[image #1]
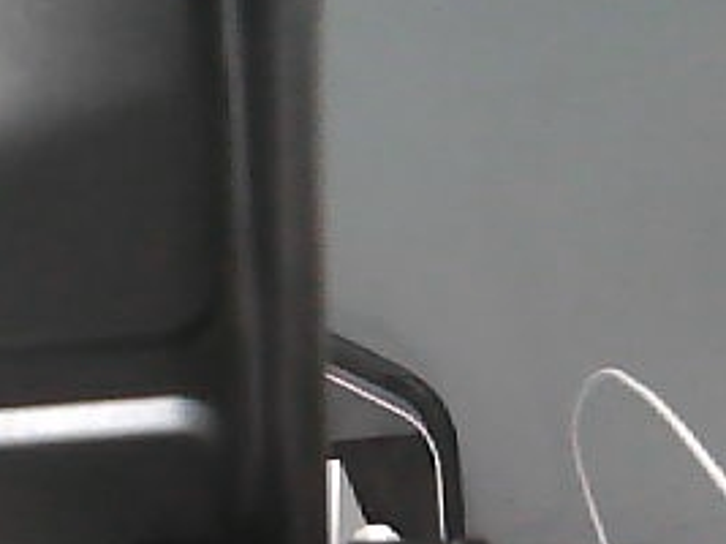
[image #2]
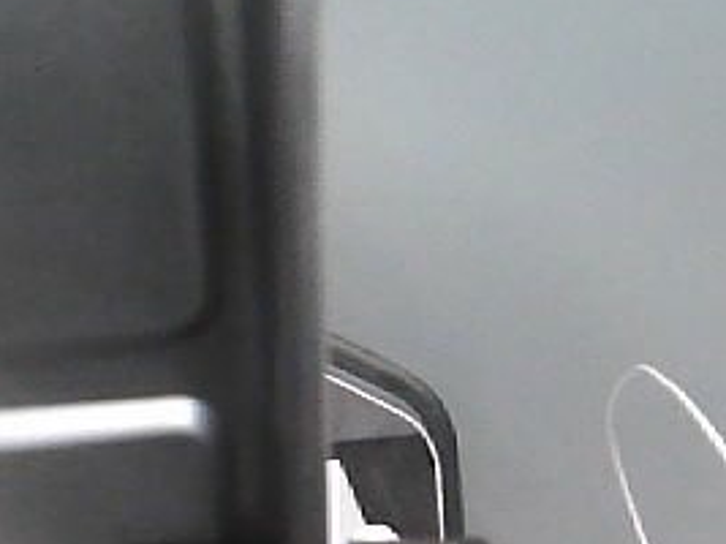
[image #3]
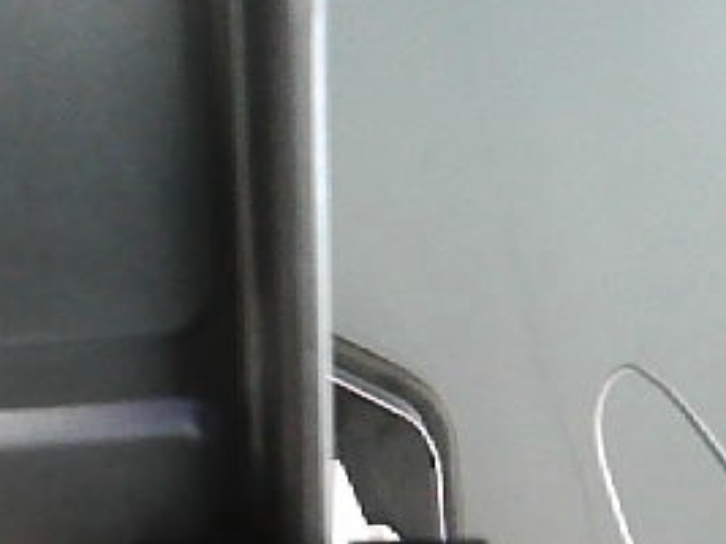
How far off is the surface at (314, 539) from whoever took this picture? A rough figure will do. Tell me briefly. It's roughly 11 cm from the lens.
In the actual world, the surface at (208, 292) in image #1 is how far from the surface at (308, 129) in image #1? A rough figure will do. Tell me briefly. About 2 cm, straight-line.
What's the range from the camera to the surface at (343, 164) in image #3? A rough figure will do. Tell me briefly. Roughly 116 cm from the viewpoint.
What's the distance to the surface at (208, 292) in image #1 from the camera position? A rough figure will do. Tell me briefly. That's 12 cm.
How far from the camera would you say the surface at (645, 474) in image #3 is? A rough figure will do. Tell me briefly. Roughly 109 cm from the viewpoint.
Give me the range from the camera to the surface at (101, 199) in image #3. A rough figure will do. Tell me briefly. I'd estimate 11 cm.
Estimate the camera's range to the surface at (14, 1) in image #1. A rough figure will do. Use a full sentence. The camera is 11 cm from the surface at (14, 1) in image #1.
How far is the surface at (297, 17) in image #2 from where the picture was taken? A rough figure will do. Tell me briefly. Somewhere near 10 cm.
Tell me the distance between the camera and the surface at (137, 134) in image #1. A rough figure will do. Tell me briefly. Roughly 12 cm.
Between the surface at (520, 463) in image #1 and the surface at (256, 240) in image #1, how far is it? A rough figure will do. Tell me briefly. approx 98 cm
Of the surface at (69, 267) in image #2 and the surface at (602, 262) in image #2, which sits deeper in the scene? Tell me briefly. It's the surface at (602, 262) in image #2.
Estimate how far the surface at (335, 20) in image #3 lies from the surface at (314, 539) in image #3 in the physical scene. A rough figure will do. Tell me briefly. About 104 cm, straight-line.
